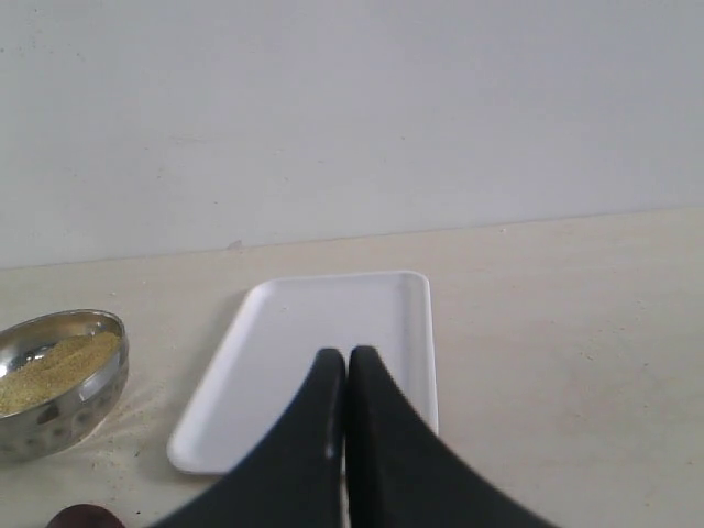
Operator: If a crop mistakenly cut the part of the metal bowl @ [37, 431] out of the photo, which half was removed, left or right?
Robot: left
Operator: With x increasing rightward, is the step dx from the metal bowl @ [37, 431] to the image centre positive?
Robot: yes
